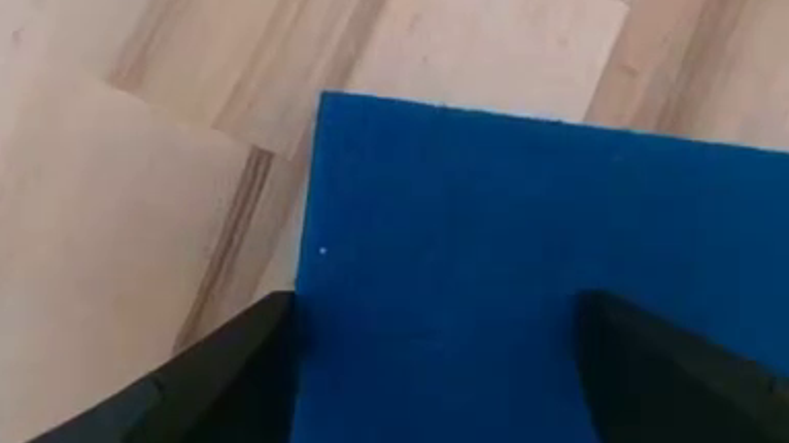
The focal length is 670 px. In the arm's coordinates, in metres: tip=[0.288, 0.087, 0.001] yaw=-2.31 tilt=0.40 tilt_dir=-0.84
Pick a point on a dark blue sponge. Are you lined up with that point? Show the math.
Dark blue sponge: pixel (485, 213)
Where the gripper would land: (443, 326)
Gap right in the picture: about 0.006 m
Gap up in the picture: about 0.018 m
Picture right, in the arm's axes = (cos(yaw), sin(yaw)) = (cos(-2.31), sin(-2.31)) = (-0.674, -0.739)
Picture up, in the arm's axes = (-sin(yaw), cos(yaw)) = (0.739, -0.674)
Move = gap right * picture right + gap up * picture up = 0.006 * (-0.674, -0.739) + 0.018 * (0.739, -0.674) = (0.009, -0.017) m
Target = tip + move = (0.288, 0.087) + (0.009, -0.017) = (0.297, 0.070) m
Length of the move = sqrt(0.009^2 + (-0.017)^2) = 0.019 m
Lined up (within 0.02 m)? 0.019 < 0.02, so yes
